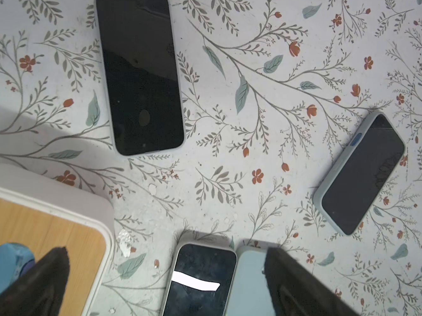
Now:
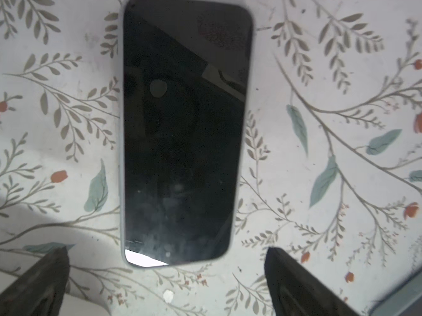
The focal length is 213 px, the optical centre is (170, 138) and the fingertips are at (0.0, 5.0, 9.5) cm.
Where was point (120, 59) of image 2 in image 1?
[97, 28]
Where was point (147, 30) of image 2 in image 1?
[110, 9]
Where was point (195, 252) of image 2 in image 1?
[162, 143]
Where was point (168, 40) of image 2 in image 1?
[122, 13]
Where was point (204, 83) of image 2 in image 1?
[147, 35]
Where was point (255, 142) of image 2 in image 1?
[188, 71]
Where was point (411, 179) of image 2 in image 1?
[302, 88]
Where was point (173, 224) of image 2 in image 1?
[144, 125]
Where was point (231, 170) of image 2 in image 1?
[174, 86]
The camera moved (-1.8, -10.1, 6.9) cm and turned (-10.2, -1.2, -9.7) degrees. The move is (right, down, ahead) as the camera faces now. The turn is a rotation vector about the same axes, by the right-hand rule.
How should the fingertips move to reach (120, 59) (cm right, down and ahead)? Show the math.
Match in image 1: (97, 28)
Lens distortion: small, but non-square pixels can throw off triangulation
Depth by eye ≈ 10.7 cm
Right of the camera ≈ -2.5 cm
Down from the camera ≈ -3.7 cm
From the fingertips = (right, down, depth) - fingertips = (-2.5, -3.7, 10.7) - (0.0, 5.0, 9.5) = (-2.5, -8.7, 1.2) cm
Between the fingers? no
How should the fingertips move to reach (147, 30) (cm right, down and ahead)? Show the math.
Match in image 1: (110, 9)
Lens distortion: small, but non-square pixels can throw off triangulation
Depth by eye ≈ 10.2 cm
Right of the camera ≈ -1.1 cm
Down from the camera ≈ -4.8 cm
From the fingertips = (right, down, depth) - fingertips = (-1.1, -4.8, 10.2) - (0.0, 5.0, 9.5) = (-1.1, -9.8, 0.7) cm
Between the fingers? no
